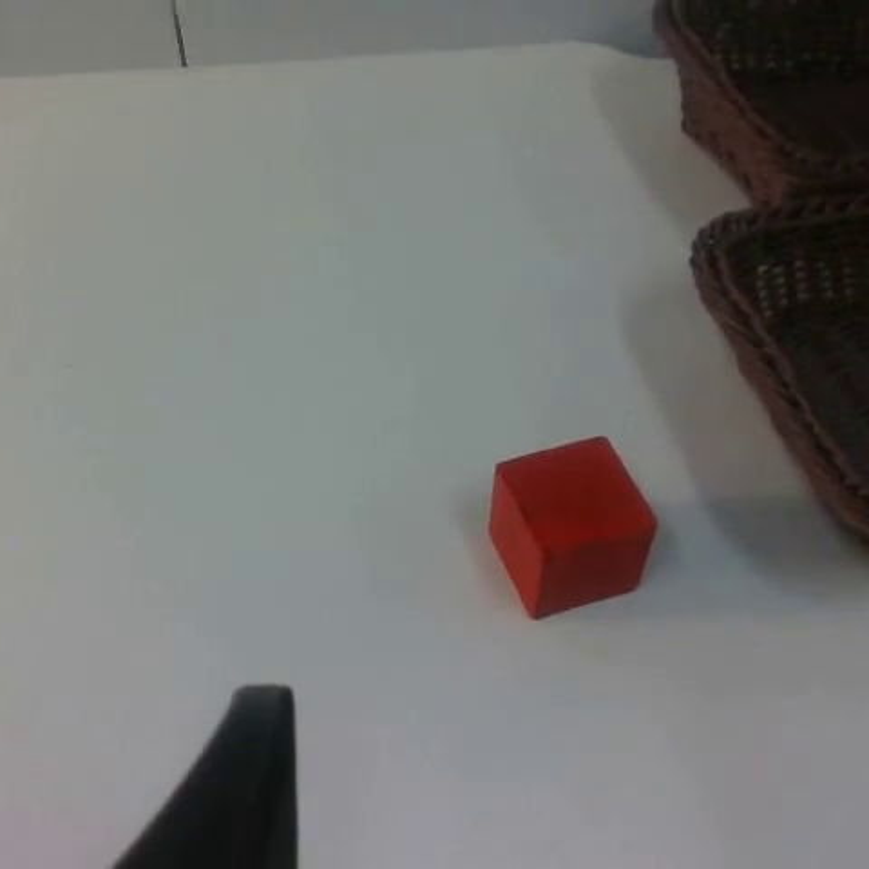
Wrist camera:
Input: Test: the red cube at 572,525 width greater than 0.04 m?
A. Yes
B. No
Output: A.
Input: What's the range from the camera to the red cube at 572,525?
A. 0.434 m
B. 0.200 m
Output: A.
